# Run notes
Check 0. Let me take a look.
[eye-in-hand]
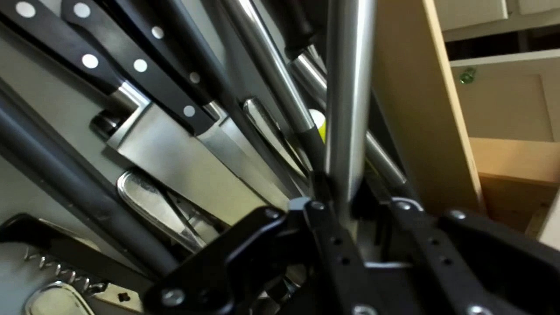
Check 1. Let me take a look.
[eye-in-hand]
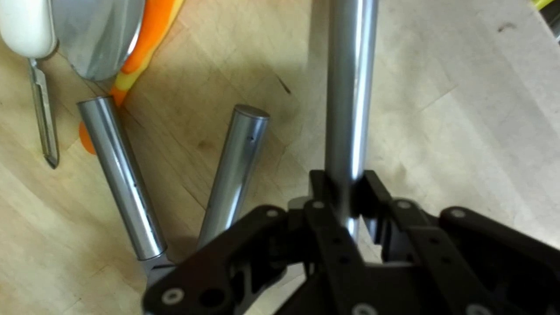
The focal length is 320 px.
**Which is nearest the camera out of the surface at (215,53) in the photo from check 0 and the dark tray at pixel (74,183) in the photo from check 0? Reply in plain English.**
It's the dark tray at pixel (74,183) in the photo from check 0.

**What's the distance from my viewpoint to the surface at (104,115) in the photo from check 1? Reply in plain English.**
That's 17.4 cm.

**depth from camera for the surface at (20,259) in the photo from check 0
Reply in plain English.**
It's roughly 17.4 cm from the lens.

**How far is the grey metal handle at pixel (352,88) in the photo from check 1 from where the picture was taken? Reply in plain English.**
I'd say 13.9 cm.

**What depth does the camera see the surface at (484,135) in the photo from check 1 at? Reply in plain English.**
It's about 17.1 cm away.

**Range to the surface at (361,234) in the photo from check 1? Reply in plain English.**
20.4 cm.

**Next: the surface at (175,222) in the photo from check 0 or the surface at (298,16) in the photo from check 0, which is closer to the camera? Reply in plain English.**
It looks like the surface at (175,222) in the photo from check 0 is nearer.

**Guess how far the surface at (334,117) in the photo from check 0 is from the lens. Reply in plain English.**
Depth: 14.5 cm.

